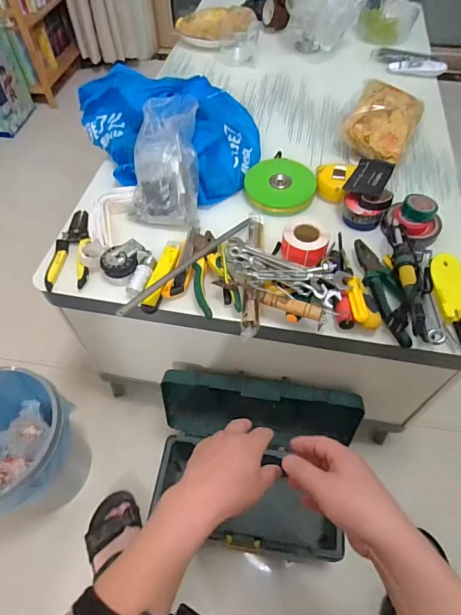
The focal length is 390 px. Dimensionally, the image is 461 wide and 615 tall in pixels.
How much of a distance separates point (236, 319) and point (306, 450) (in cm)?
20.1

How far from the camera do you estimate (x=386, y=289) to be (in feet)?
1.90

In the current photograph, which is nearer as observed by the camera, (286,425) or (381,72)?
(286,425)

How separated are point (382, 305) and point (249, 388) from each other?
0.27 meters

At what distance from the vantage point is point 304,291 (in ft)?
1.85

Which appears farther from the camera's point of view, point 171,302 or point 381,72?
point 381,72

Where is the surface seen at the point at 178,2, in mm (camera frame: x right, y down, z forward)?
(-305, -1777, 2293)

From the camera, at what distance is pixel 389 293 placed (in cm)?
57.4

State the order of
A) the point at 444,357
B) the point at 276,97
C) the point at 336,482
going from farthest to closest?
the point at 276,97 → the point at 444,357 → the point at 336,482

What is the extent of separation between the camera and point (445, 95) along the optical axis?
1.90 meters

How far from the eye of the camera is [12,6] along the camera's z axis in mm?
1448

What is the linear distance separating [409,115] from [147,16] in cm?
164.1

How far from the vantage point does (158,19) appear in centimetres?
190.5

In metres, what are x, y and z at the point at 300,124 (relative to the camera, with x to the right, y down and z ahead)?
(0.153, -0.401, 0.862)

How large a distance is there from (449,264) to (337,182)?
0.773 feet

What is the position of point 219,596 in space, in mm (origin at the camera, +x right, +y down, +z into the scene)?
(-20, 542, 737)

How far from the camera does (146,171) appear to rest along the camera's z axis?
0.64 m

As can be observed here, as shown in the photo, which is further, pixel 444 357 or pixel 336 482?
pixel 444 357

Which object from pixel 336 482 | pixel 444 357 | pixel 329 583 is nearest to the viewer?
pixel 336 482

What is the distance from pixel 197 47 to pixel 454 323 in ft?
3.10

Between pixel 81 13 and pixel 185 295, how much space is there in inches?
69.88

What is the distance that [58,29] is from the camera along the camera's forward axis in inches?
69.03

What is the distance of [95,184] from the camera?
754mm
